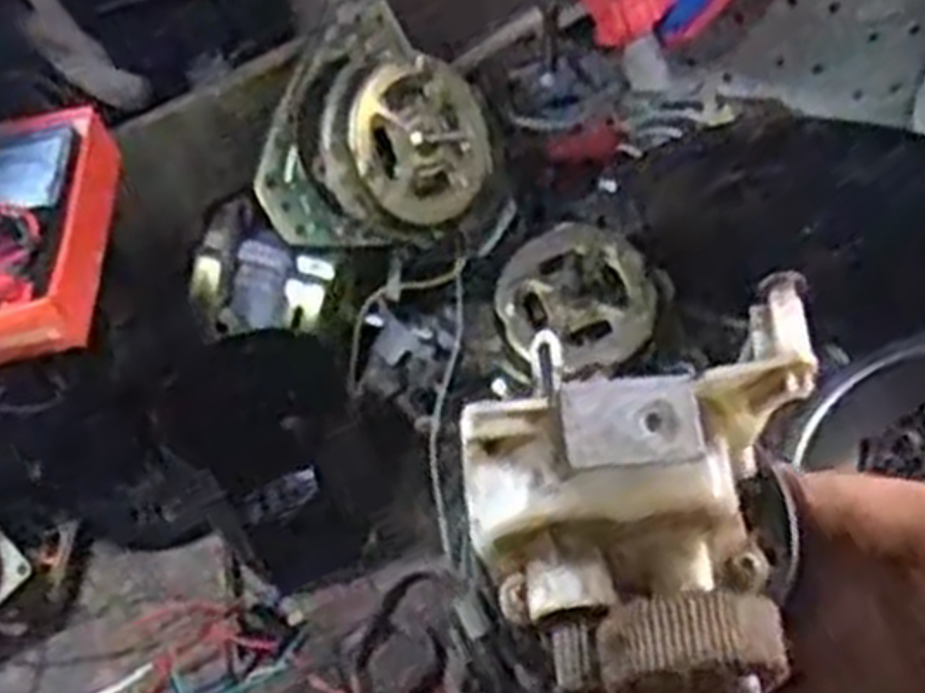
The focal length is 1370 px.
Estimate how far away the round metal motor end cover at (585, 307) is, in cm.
94.3
